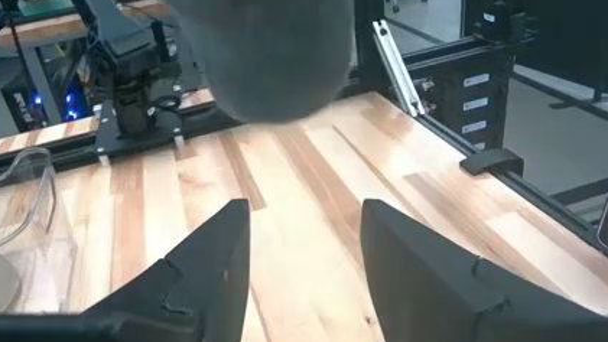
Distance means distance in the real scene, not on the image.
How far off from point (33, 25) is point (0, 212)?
4.519ft

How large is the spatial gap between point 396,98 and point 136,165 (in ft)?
1.250

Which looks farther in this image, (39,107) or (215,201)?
(39,107)

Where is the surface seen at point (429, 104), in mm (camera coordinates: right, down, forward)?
(202, -109, 772)

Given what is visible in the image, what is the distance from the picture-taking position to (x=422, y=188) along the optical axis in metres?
0.504

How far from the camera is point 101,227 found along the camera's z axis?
1.677 ft

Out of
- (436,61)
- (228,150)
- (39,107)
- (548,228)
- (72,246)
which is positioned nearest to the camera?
(548,228)

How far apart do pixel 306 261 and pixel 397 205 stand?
116mm

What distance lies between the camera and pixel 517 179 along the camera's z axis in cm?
49.4

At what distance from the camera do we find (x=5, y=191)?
609mm

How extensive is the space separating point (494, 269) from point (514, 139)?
89.06 inches

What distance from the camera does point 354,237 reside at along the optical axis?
44.9cm

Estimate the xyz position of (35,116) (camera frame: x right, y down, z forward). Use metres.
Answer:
(-1.400, -0.283, 2.309)

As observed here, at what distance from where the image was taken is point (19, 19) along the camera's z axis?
1.701m

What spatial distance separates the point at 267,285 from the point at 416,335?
340mm

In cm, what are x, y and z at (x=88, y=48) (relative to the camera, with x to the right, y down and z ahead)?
(-27.8, -15.8, 57.3)

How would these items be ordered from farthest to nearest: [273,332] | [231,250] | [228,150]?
[228,150] > [273,332] > [231,250]

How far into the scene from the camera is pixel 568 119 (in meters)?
2.229

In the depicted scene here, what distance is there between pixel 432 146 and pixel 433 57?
0.248 meters

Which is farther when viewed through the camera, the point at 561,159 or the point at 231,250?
the point at 561,159

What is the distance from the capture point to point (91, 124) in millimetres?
740

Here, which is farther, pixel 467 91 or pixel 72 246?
pixel 467 91

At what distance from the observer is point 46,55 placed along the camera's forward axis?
1.897 m
